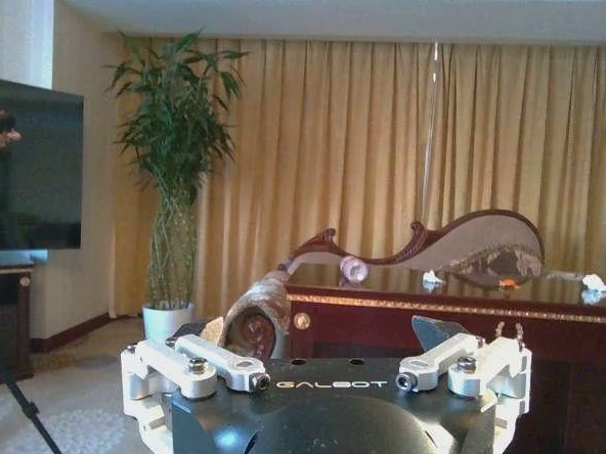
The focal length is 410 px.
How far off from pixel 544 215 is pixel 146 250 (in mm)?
3175

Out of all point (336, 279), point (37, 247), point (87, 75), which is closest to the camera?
point (336, 279)

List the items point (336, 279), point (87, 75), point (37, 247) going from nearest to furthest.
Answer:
point (336, 279)
point (37, 247)
point (87, 75)

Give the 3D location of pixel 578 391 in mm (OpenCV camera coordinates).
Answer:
(990, 590, 1434)

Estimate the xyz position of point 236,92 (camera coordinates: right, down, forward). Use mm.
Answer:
(-457, -931, 2781)

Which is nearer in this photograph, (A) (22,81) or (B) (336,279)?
(B) (336,279)

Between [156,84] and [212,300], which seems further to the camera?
[212,300]

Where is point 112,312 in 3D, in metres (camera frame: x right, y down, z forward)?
(-1.584, 0.710, 3.297)

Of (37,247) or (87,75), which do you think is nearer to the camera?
(37,247)

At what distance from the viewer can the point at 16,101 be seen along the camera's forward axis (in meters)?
2.207

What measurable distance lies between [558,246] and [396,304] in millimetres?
2677

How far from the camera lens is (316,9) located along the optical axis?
2557mm

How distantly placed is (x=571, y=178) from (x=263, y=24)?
2571mm

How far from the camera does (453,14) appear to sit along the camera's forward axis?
8.378 feet

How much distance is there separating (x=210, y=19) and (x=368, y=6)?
1.080 m

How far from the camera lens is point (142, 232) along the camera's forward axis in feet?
10.925

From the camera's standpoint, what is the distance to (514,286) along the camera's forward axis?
1201 mm

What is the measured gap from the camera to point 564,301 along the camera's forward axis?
106.3 centimetres

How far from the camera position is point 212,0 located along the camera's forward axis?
8.123 ft

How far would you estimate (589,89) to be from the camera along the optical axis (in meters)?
3.043

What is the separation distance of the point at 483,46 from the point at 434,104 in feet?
1.918

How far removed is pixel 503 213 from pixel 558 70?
136.7 cm

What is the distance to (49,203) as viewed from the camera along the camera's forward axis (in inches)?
92.57
